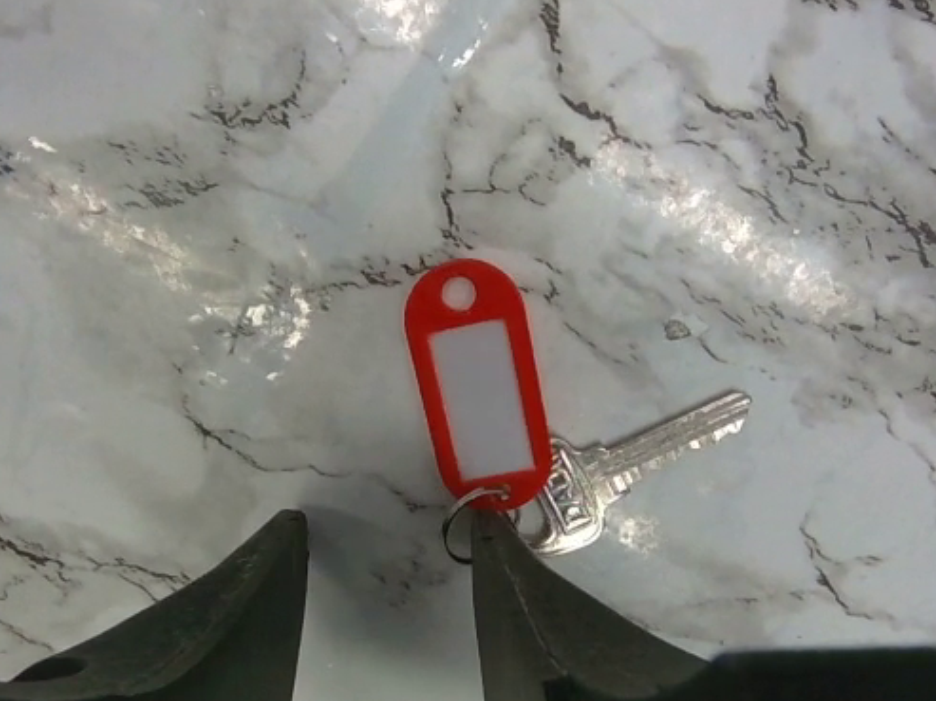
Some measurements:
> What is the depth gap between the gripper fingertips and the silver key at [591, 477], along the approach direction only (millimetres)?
Around 7 millimetres forward.
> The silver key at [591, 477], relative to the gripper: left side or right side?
Right, as far as I can tell.
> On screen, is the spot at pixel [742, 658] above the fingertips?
No.
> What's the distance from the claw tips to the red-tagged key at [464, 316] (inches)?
Something like 1.8 inches.
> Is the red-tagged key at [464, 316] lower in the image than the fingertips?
No.
